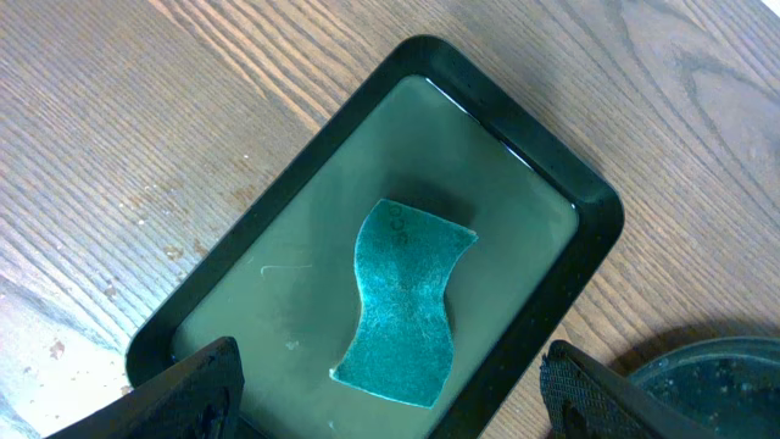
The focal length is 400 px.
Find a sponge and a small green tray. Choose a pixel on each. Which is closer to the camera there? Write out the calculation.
Sponge: at (402, 304), depth ≈ 24.1 cm
Small green tray: at (599, 200), depth ≈ 27.2 cm
Compare the depths: 24.1 < 27.2
Answer: sponge
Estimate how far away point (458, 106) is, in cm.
28.9
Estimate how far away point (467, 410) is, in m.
0.255
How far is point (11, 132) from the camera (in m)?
0.246
